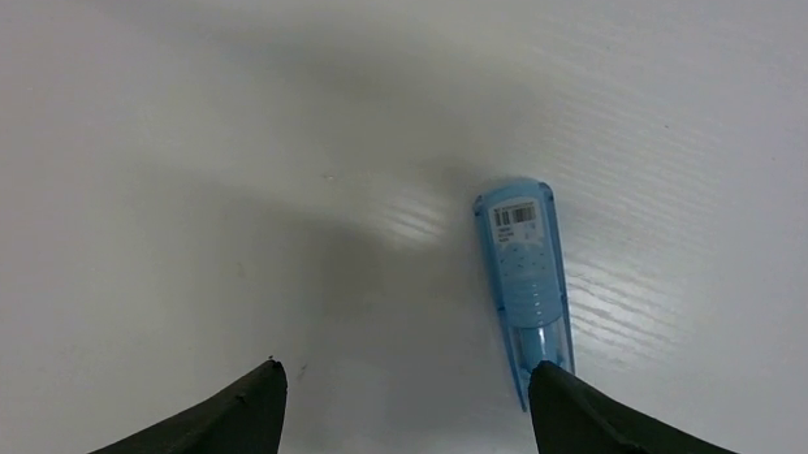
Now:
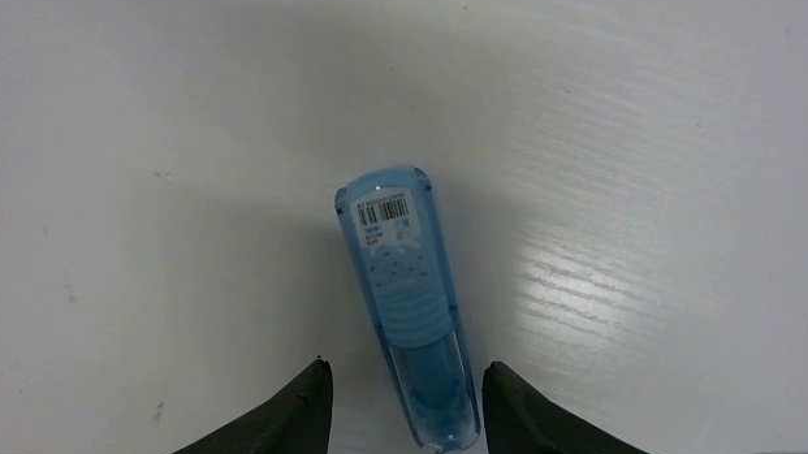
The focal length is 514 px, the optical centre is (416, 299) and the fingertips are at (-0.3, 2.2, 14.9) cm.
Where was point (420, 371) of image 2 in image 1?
[530, 348]
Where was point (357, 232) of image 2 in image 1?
[491, 231]
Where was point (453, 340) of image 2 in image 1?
[561, 323]
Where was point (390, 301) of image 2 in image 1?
[514, 288]
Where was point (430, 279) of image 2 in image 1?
[547, 272]
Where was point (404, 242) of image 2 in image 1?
[529, 241]
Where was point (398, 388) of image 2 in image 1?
[512, 361]
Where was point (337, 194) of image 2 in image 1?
[476, 200]
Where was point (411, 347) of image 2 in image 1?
[527, 327]
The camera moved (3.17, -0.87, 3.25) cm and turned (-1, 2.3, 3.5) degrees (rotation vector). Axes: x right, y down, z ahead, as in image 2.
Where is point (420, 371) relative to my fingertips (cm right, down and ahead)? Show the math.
Match in image 1: (530, 348)
Lens distortion: small
Without the rotation = (530, 348) rotated by (1, -2.3, -3.5) degrees = (511, 332)
Shift in x = 511 - 420 = 91 px
Pixels from centre = 511 - 416 = 95 px
Depth = (focal length * move right - pixels from centre * move ahead) / shift = (514 * 3.17 - 95 * 3.25) / 91 = (1629.38 - 308.75) / 91 = 1320.63 / 91 = 14.5 cm
Right of the camera = (x - centre x) * depth / focal length = (420 - 416) * 14.5 / 514 = 0.1 cm
Down from the camera = (y - centre y) * depth / focal length = (371 - 299) * 14.5 / 514 = 2.0 cm
From the fingertips = (right, down, depth) - fingertips = (0.1, 2.0, 14.5) - (-0.3, 2.2, 14.9) = (0.4, -0.2, -0.4) cm
Would closing now pinch that exact spot? yes
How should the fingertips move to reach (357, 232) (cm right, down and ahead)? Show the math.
Match in image 1: (491, 231)
Lens distortion: small
Without the rotation = (491, 231) rotated by (1, -2.3, -3.5) degrees = (466, 218)
Shift in x = 466 - 357 = 109 px
Pixels from centre = 466 - 416 = 50 px
Depth = (focal length * move right - pixels from centre * move ahead) / shift = (514 * 3.17 - 50 * 3.25) / 109 = (1629.38 - 162.5) / 109 = 1466.88 / 109 = 13.5 cm
Right of the camera = (x - centre x) * depth / focal length = (357 - 416) * 13.5 / 514 = -1.5 cm
Down from the camera = (y - centre y) * depth / focal length = (232 - 299) * 13.5 / 514 = -1.8 cm
From the fingertips = (right, down, depth) - fingertips = (-1.5, -1.8, 13.5) - (-0.3, 2.2, 14.9) = (-1.2, -4.0, -1.4) cm
Would closing now pinch that exact spot? no
